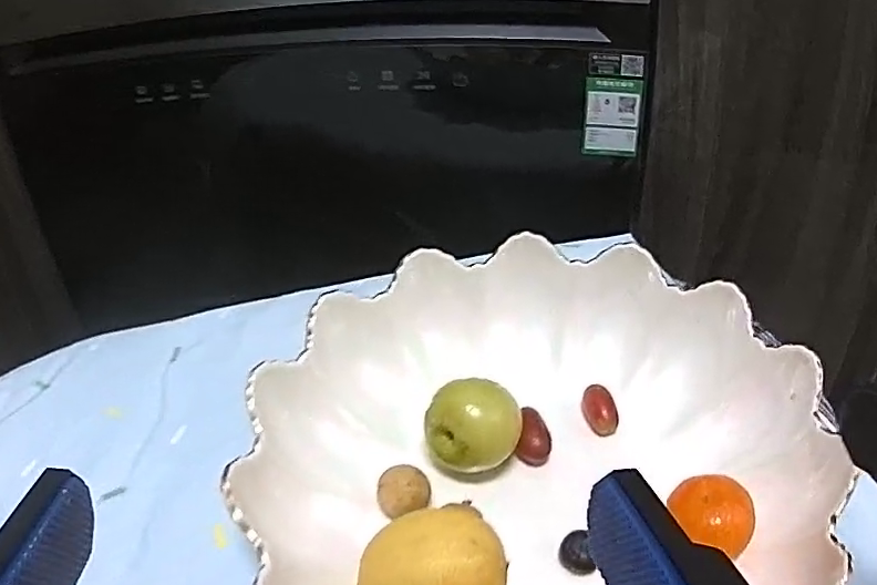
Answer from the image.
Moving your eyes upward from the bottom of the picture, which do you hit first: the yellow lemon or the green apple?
The yellow lemon.
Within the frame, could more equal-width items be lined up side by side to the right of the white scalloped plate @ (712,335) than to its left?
No.
